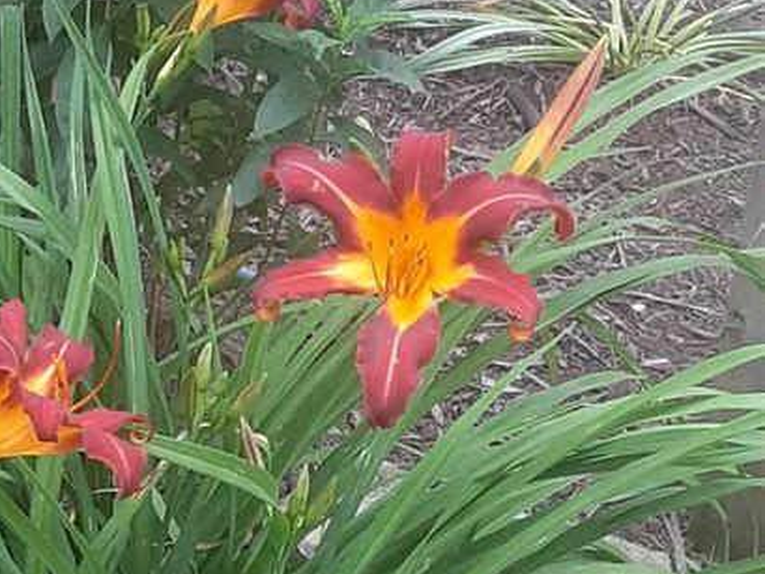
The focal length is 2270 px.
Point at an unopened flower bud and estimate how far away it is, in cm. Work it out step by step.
Position in the image: (221, 229)
Edge pixels: (216, 266), (229, 187)
Size in the image = sqrt((229 - 216)^2 + (266 - 187)^2) = 80 px
Real size ≈ 3.4 cm
Depth = focal length * real size / size in the image = 2270 * 3.4 / 80 = 96.5 cm
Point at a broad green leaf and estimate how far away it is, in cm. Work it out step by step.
Position in the image: (216, 466)
Edge pixels: (150, 442), (277, 490)
Size in the image = sqrt((277 - 150)^2 + (490 - 442)^2) = 136 px
Real size ≈ 5.3 cm
Depth = focal length * real size / size in the image = 2270 * 5.3 / 136 = 88.5 cm
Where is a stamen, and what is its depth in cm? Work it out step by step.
Position in the image: (105, 373)
Edge pixels: (77, 410), (120, 322)
Size in the image = sqrt((120 - 77)^2 + (410 - 322)^2) = 98 px
Real size ≈ 4.3 cm
Depth = focal length * real size / size in the image = 2270 * 4.3 / 98 = 99.6 cm
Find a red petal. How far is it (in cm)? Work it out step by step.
Position in the image: (496, 206)
Edge pixels: (431, 204), (567, 208)
Size in the image = sqrt((567 - 431)^2 + (208 - 204)^2) = 136 px
Real size ≈ 5.1 cm
Depth = focal length * real size / size in the image = 2270 * 5.1 / 136 = 85.1 cm
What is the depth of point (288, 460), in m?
1.081
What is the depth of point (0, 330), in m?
0.851
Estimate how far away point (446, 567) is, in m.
1.024
